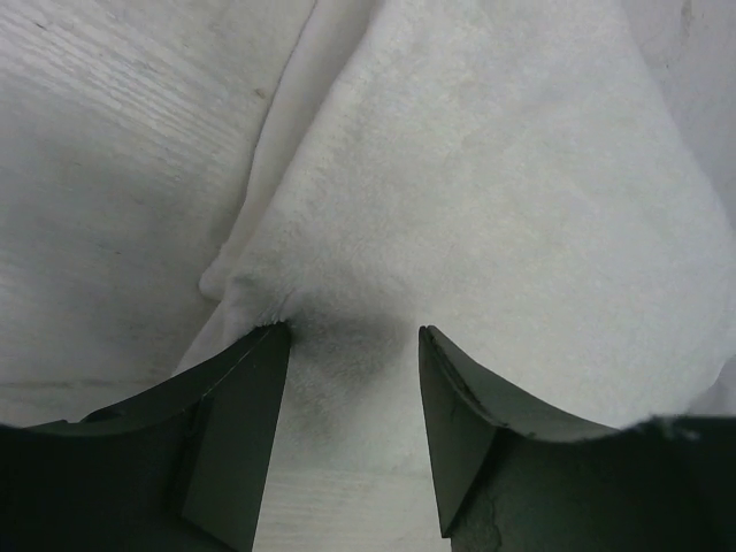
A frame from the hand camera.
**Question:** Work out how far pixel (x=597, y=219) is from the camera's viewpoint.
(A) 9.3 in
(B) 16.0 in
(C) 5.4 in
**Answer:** (A) 9.3 in

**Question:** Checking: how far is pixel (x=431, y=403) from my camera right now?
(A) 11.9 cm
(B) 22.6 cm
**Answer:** (A) 11.9 cm

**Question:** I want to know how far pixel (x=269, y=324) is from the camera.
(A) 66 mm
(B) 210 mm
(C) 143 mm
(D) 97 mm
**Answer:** (C) 143 mm

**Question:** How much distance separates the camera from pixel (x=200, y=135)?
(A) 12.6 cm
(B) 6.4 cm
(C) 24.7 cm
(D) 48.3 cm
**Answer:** (A) 12.6 cm

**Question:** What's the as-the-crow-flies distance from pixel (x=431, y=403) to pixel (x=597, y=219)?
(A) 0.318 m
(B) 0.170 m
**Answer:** (B) 0.170 m

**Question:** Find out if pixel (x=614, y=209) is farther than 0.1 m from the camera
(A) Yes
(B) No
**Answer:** (A) Yes

